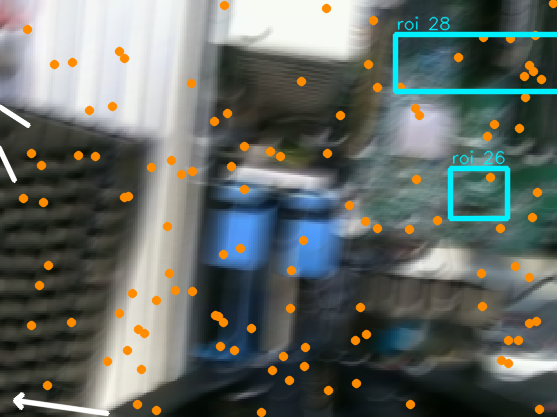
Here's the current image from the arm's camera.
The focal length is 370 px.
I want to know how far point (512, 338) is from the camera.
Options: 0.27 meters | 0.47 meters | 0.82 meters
0.27 meters

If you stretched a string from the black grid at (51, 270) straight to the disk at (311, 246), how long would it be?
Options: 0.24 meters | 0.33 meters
0.24 meters

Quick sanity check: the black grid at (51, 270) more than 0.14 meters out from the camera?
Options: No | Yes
Yes

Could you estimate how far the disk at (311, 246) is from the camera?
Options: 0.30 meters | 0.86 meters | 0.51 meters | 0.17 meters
0.17 meters

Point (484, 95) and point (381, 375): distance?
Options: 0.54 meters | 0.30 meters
0.30 meters

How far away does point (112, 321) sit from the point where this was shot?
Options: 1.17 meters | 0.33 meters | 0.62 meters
0.33 meters

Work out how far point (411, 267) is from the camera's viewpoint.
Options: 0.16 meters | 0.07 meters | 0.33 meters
0.33 meters

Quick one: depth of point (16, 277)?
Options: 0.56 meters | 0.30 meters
0.30 meters

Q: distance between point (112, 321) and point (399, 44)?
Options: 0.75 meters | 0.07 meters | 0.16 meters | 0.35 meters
0.35 meters

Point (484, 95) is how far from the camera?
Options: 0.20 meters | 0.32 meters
0.32 meters

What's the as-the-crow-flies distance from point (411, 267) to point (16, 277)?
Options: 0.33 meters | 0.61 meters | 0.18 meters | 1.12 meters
0.33 meters

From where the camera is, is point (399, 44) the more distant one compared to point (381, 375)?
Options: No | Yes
Yes

